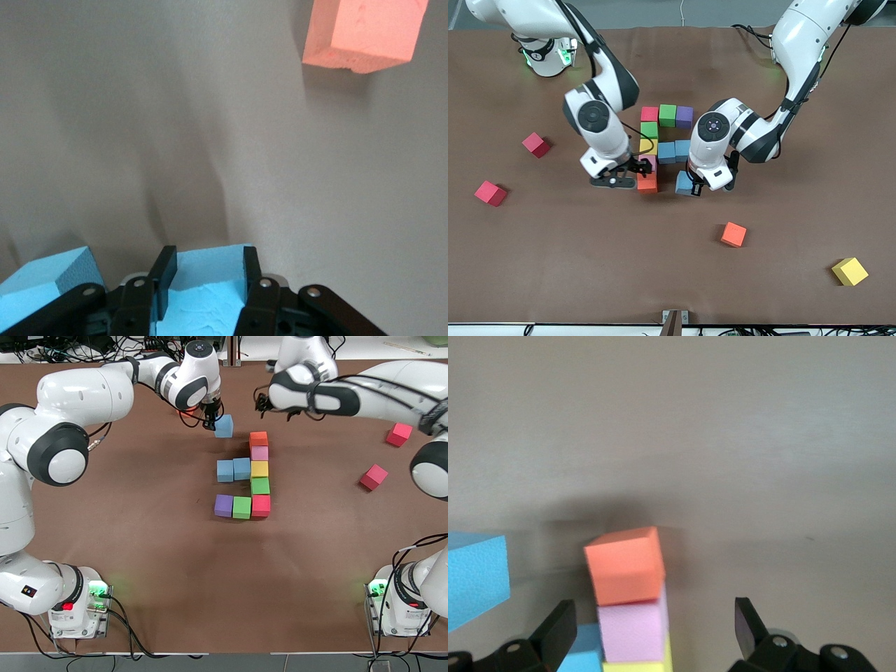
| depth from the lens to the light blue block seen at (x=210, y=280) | 139 mm |
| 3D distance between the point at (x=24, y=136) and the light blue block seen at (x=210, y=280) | 215 mm |
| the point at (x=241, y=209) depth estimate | 263 mm |
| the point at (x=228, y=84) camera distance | 240 mm |
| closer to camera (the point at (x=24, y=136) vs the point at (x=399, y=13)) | the point at (x=399, y=13) |
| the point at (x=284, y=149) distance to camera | 255 mm |
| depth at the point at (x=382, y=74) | 247 mm |
